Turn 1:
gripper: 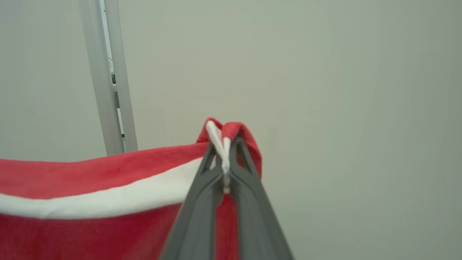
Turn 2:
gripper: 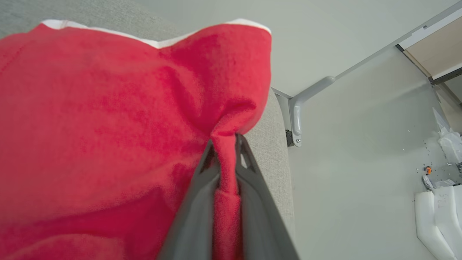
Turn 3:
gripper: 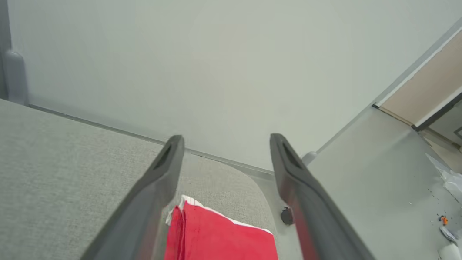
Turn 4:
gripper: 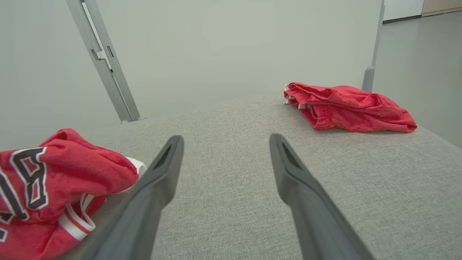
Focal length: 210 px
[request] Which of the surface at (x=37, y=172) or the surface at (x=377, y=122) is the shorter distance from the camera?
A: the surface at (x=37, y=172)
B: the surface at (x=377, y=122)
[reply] A: the surface at (x=37, y=172)
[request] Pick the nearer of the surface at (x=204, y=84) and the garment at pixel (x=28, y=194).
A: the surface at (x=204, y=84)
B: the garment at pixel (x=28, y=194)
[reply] B: the garment at pixel (x=28, y=194)
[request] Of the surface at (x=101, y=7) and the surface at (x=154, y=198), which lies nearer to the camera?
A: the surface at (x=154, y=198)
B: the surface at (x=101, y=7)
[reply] A: the surface at (x=154, y=198)
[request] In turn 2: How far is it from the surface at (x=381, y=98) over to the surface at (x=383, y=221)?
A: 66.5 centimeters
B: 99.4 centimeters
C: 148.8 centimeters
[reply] B: 99.4 centimeters
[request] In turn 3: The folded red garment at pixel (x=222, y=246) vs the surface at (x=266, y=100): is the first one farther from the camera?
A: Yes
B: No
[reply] B: No
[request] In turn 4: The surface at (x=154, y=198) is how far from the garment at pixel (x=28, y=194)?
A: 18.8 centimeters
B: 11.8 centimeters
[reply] A: 18.8 centimeters
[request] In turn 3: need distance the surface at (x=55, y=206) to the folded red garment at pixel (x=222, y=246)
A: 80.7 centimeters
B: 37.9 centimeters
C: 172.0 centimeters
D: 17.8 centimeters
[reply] D: 17.8 centimeters
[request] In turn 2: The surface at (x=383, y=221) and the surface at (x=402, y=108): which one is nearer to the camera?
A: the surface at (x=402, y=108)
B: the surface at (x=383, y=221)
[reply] B: the surface at (x=383, y=221)
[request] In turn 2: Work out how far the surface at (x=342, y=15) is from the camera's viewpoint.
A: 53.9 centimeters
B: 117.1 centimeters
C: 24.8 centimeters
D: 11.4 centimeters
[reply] A: 53.9 centimeters
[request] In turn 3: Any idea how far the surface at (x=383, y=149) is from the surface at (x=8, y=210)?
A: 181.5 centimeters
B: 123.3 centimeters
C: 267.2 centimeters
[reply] C: 267.2 centimeters
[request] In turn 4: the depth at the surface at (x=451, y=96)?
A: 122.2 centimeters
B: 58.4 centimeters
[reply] A: 122.2 centimeters
